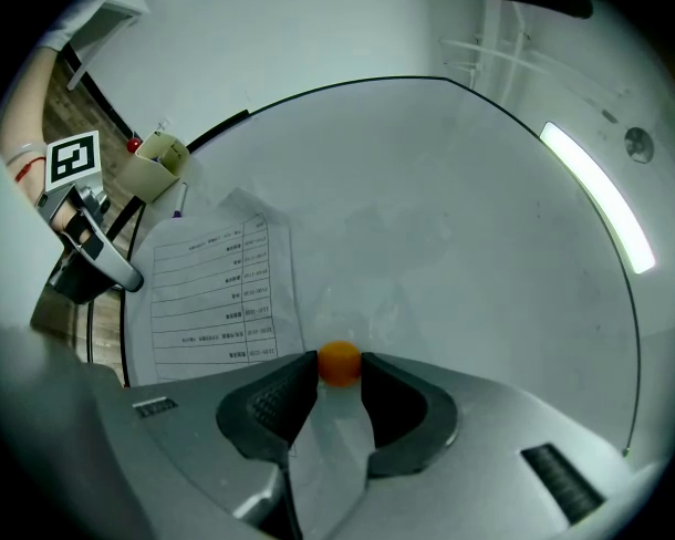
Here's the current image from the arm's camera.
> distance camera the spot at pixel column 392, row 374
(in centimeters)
7.5
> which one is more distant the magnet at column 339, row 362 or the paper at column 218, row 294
paper
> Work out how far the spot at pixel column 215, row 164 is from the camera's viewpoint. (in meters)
0.220
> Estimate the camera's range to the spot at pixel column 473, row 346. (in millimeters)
97
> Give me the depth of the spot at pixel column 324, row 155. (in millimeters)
176
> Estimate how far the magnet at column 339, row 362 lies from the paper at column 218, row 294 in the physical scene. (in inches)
4.8
